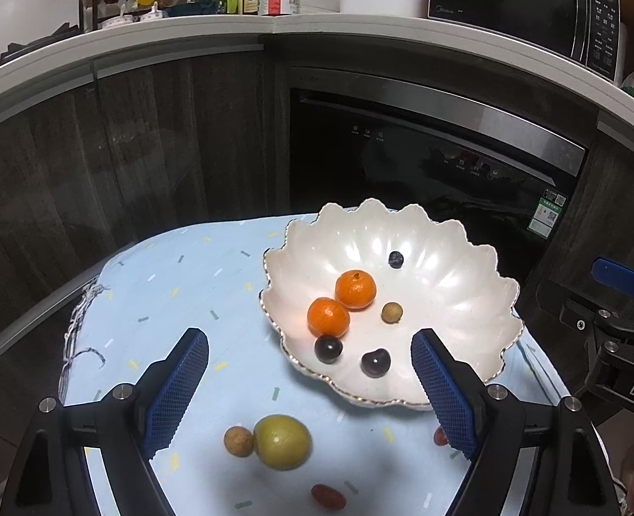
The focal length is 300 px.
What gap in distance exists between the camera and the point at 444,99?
0.39m

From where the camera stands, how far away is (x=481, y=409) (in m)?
0.06

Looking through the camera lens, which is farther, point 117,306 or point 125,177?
point 125,177

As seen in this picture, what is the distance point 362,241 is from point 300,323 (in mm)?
150

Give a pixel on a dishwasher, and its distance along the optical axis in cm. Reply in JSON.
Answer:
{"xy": [433, 156], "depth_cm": 46.6}

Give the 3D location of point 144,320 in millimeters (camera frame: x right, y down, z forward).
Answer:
(-204, 75, 302)

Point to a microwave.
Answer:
[528,6]

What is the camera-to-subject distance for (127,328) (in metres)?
0.29

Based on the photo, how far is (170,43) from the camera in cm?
34.6

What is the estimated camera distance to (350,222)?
1.277 ft

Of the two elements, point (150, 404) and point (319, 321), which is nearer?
point (150, 404)

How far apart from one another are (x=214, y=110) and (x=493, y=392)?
590mm

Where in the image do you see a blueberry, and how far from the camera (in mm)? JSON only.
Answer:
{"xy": [396, 259], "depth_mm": 380}

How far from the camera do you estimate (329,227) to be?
14.89 inches

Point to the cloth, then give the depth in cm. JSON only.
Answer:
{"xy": [179, 290], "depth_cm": 34.5}

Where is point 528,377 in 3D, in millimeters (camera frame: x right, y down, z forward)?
(245, 138, 255)

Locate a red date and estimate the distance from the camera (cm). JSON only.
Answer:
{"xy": [328, 496], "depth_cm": 17.5}

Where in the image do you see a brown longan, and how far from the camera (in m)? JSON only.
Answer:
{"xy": [240, 441], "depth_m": 0.202}

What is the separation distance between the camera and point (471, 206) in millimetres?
470

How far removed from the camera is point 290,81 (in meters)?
0.56

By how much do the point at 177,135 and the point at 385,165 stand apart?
39.5cm

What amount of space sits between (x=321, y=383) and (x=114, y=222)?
1.436ft

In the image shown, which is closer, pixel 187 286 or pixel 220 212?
pixel 187 286
